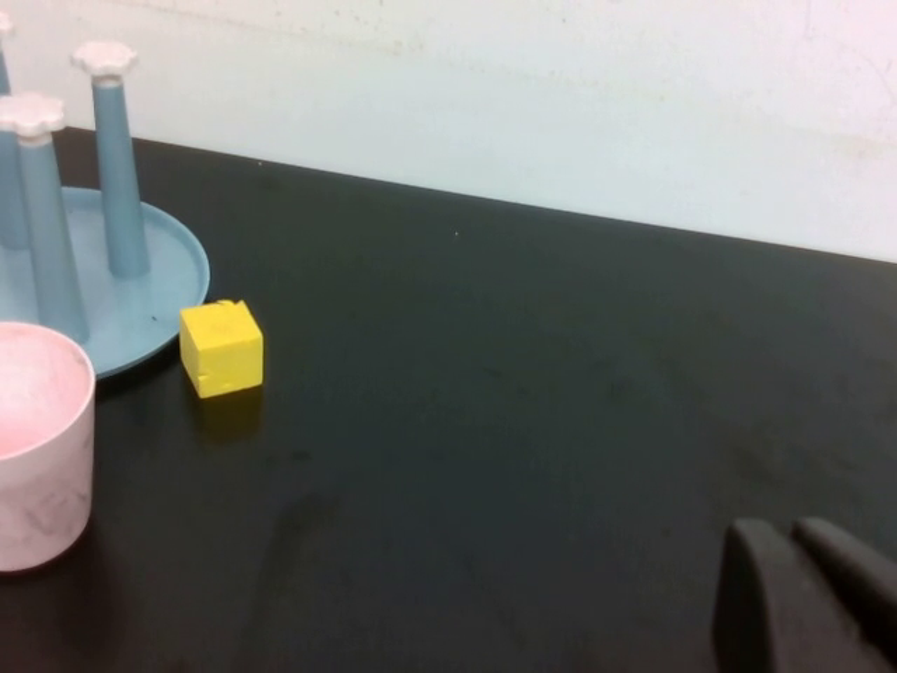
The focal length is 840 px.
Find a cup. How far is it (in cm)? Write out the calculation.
Position in the image: (48, 379)
Endpoints: (47, 328), (47, 561)
Size in pixels = 561 - 328 = 233 px
Physical size ≈ 7.4 cm
Depth = focal length · physical size / size in pixels = 840 · 7.4 / 233 = 26.7 cm
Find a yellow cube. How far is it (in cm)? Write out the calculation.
Position in the image: (222, 344)
Endpoints: (213, 304), (231, 392)
Size in pixels = √((231 - 213)² + (392 - 304)²) = 90 px
Physical size ≈ 3.7 cm
Depth = focal length · physical size / size in pixels = 840 · 3.7 / 90 = 34.5 cm
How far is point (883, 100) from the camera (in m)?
0.45
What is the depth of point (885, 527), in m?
0.34
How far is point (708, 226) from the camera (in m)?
0.50
